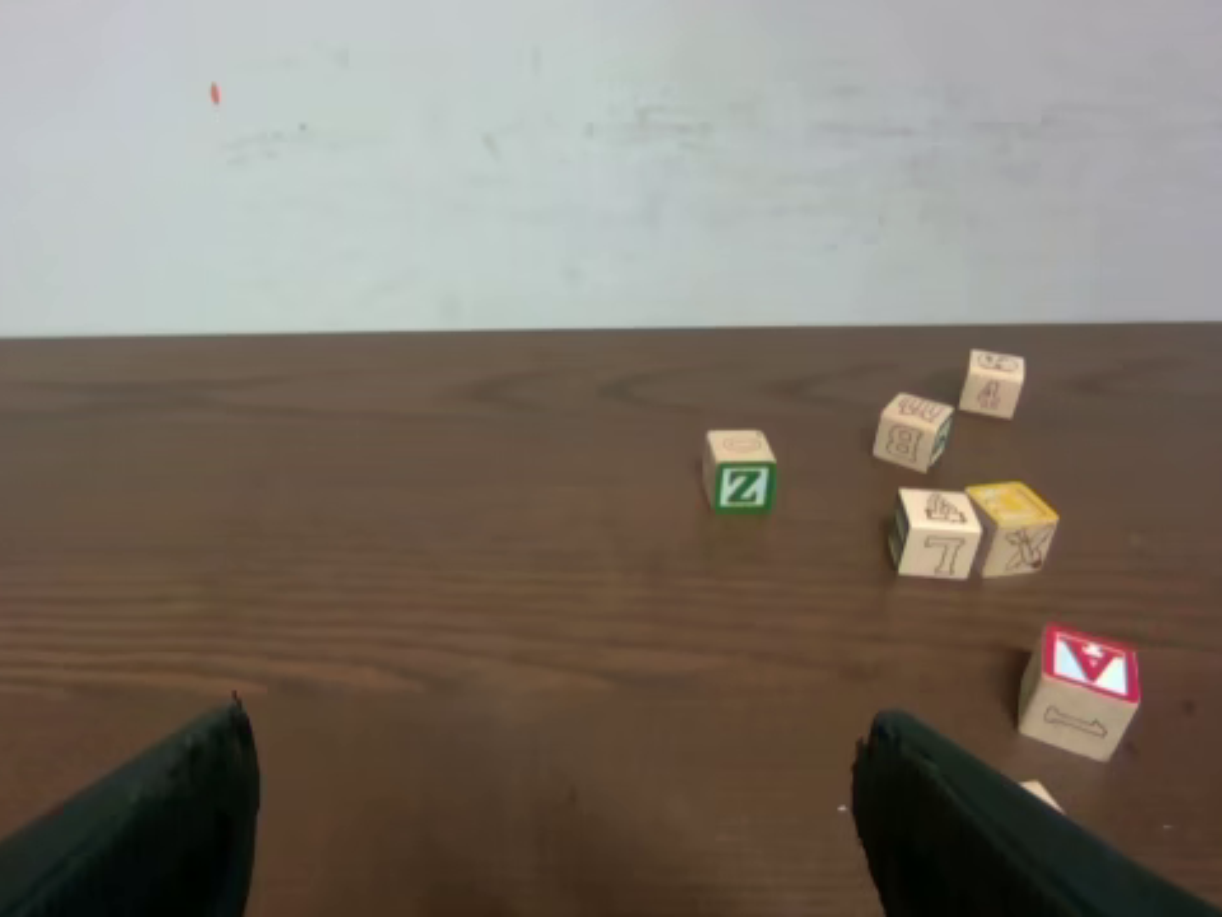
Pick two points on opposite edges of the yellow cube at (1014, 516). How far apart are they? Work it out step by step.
Real size ≈ 4.1 cm
Endpoints: (1008, 483), (1024, 573)
Size in pixels = √((1024 − 1008)² + (573 − 483)²) = 91 px
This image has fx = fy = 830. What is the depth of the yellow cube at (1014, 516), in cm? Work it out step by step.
Distance from the camera = focal length × real size ÷ size in pixels = 830 × 4.1 ÷ 91 = 37.4 cm
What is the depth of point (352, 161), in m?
0.546
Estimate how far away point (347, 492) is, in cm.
43.0
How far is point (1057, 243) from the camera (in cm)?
58.2
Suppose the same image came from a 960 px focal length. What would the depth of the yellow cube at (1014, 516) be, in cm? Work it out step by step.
Distance from the camera = focal length × real size ÷ size in pixels = 960 × 4.1 ÷ 91 = 43.3 cm
